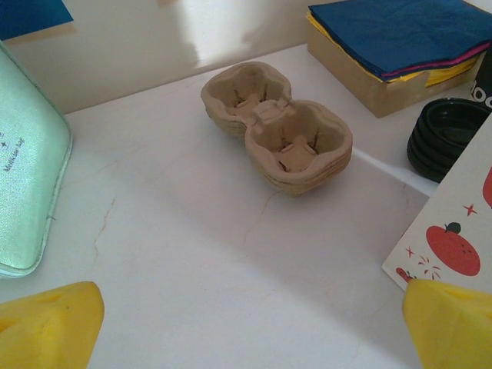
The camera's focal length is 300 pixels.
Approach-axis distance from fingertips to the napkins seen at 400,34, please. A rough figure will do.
39 centimetres

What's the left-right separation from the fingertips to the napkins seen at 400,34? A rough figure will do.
Right 21 centimetres

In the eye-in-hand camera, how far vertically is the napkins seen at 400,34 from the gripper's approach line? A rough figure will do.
Up 8 centimetres

